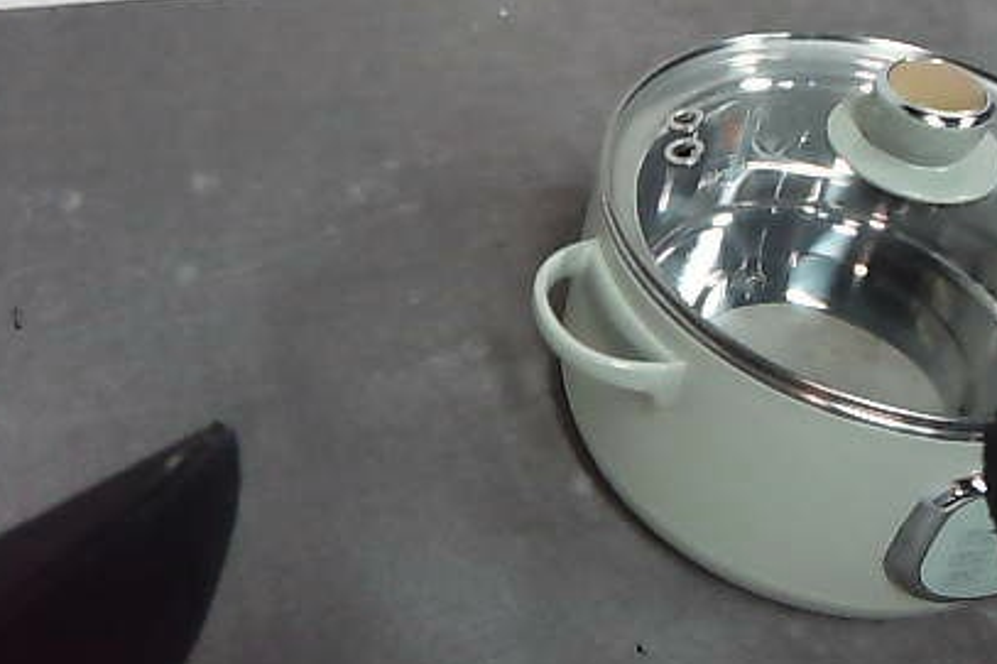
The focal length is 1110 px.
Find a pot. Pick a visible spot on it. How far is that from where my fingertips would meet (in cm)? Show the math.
Where the fingertips would meet: pixel (613, 454), depth ≈ 13.3 cm
Pot: pixel (790, 464), depth ≈ 39.2 cm
Forward = object depth - fingertip depth = 39.2 - 13.3 = 25.9 cm
Right of the fingertips ≈ 6.2 cm
Down from the fingertips ≈ 5.6 cm
Distance = √(forward² + right² + down²) = √(25.9² + 6.2² + 5.6²) = 27.2 cm
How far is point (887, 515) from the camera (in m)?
0.395
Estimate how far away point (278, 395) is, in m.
0.514
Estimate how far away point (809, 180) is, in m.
0.518
